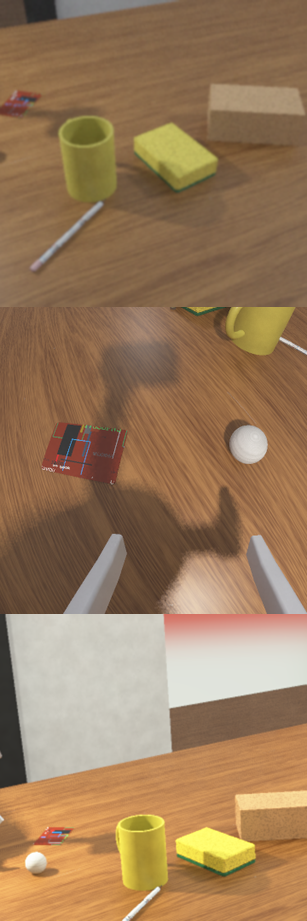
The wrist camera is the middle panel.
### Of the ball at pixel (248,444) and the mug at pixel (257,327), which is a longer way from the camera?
mug

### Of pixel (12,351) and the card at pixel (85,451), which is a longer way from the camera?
pixel (12,351)

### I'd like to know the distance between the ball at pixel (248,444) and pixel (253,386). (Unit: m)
0.101

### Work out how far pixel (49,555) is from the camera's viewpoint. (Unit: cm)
16.2

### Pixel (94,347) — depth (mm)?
245

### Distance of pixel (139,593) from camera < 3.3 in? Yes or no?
no

